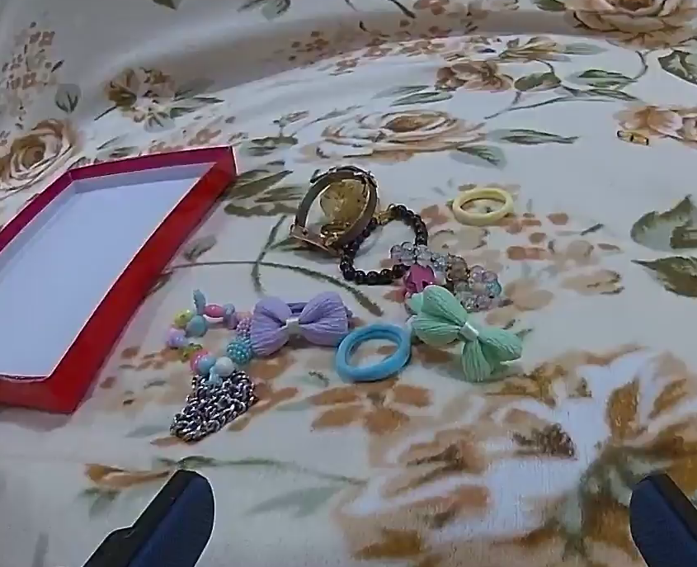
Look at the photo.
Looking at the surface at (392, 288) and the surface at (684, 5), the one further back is the surface at (684, 5).
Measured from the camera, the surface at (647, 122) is 392 mm away.
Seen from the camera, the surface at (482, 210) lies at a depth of 321 mm.
